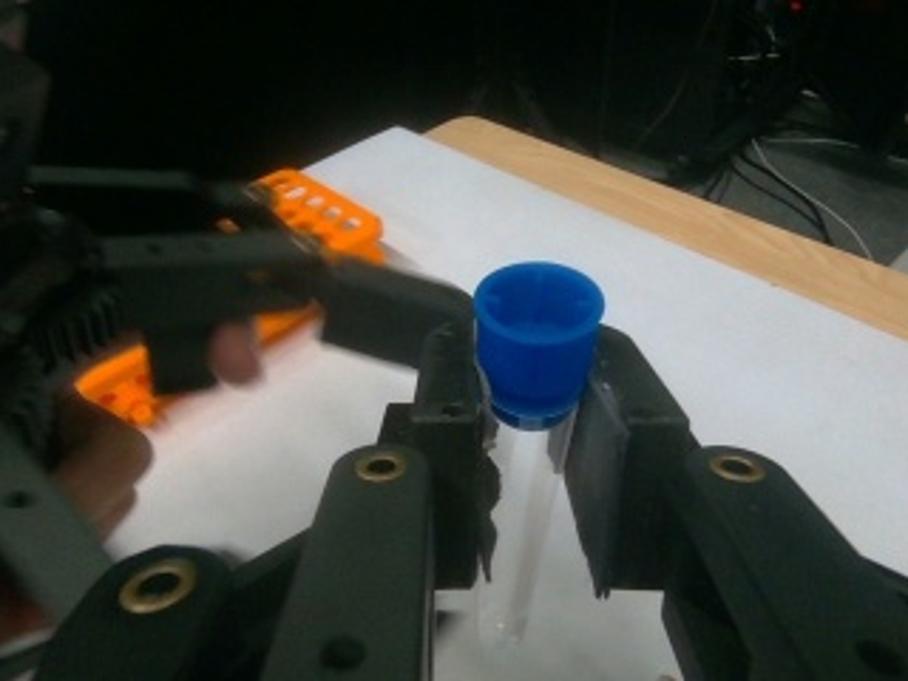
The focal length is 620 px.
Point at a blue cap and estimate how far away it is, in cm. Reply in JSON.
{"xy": [540, 341], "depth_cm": 6.6}
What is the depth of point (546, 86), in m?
1.58
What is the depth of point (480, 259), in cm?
45.5
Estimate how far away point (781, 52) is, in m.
1.71
